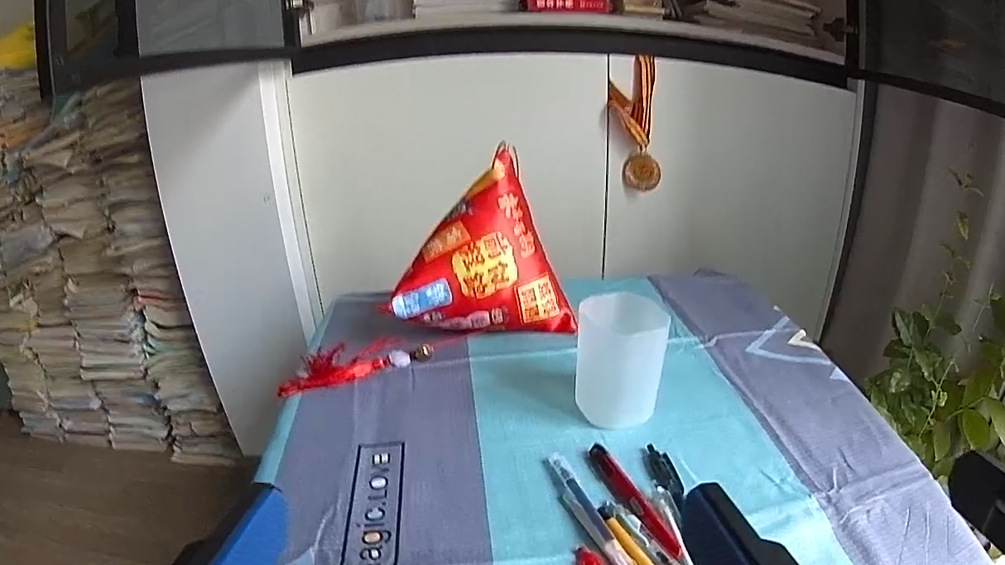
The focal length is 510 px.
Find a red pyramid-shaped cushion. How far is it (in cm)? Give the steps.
Location: (482, 263)
Edges: (392, 291), (540, 237)
Size in the image = √((540 − 392)² + (291 − 237)²) = 158 px
Actual size ≈ 16.4 cm
Distance from the camera = focal length × actual size / size in the image = 510 × 16.4 / 158 = 52.9 cm
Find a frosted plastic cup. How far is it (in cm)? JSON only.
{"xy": [620, 360], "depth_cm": 38.5}
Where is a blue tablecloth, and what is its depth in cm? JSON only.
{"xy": [424, 486], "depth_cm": 37.1}
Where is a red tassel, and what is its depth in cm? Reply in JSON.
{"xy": [341, 371], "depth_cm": 49.3}
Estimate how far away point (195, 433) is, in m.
1.086
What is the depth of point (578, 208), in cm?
83.6
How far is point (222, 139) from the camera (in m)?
0.680
